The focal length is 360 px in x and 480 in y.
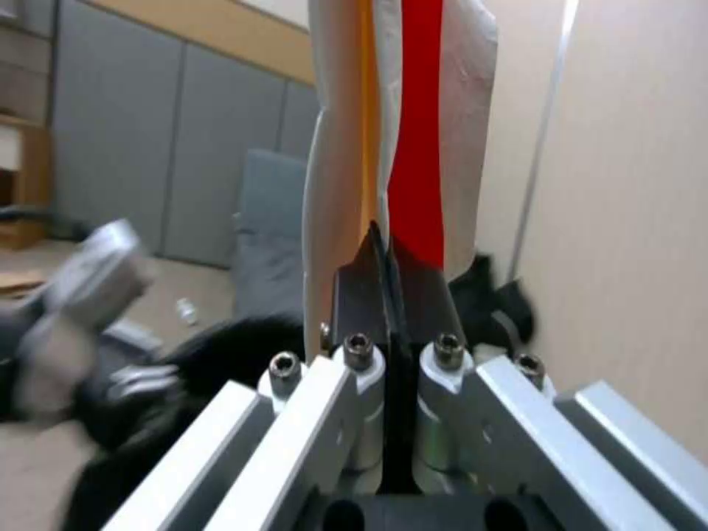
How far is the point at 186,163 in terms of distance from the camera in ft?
6.512

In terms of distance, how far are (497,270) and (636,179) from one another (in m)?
0.431

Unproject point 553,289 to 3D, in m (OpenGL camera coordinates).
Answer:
(0.521, -0.046, -0.964)

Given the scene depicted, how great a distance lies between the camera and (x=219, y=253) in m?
2.121

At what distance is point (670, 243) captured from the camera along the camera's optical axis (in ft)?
2.389

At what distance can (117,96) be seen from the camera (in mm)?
1839

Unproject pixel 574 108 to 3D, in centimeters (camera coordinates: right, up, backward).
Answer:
(57.6, 31.4, -96.2)

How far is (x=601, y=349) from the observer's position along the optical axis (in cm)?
83.1

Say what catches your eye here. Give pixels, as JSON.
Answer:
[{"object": "carton", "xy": [405, 133]}]

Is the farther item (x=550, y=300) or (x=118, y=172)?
(x=118, y=172)

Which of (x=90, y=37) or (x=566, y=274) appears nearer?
(x=566, y=274)

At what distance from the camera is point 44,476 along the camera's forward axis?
661 millimetres

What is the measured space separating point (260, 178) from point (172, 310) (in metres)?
0.718

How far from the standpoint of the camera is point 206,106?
77.71 inches

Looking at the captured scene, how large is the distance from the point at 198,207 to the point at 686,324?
207.1 centimetres

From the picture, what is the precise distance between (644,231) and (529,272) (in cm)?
30.5

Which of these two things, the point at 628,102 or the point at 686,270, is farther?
the point at 628,102

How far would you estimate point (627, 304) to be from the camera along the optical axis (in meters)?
0.791
